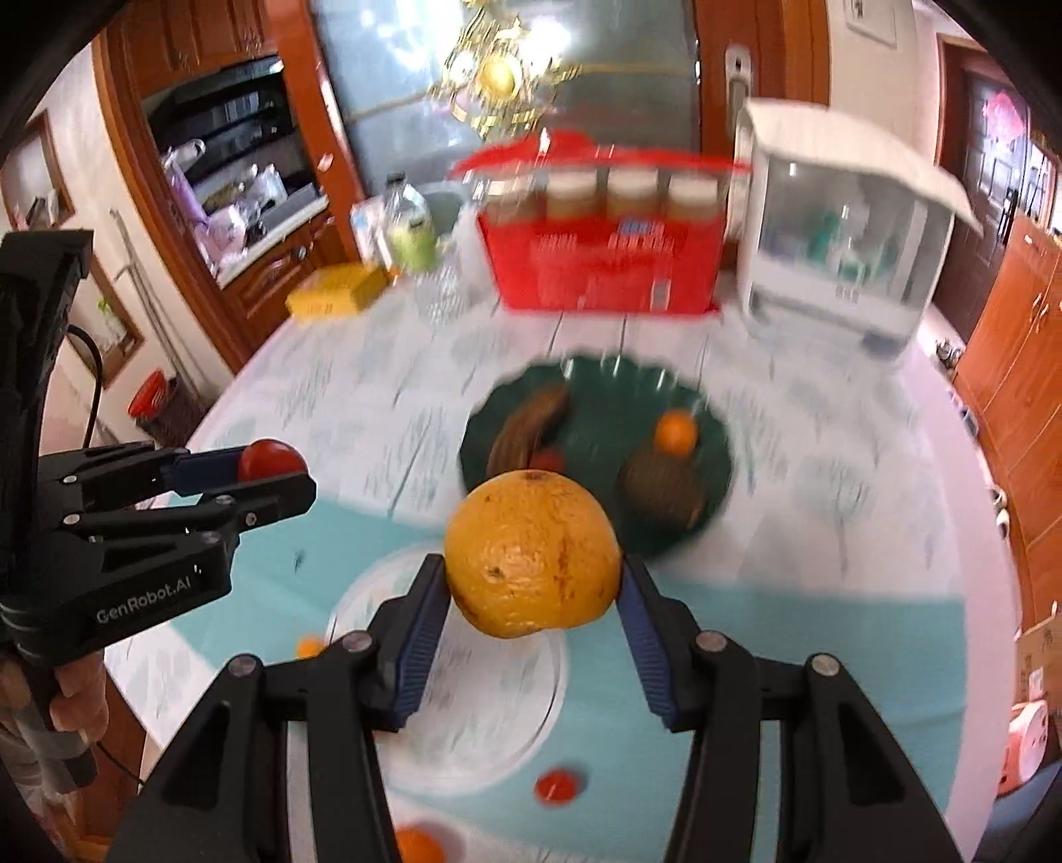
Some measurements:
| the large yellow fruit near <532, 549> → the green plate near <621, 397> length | 32 centimetres |
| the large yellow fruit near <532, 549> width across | 5 centimetres |
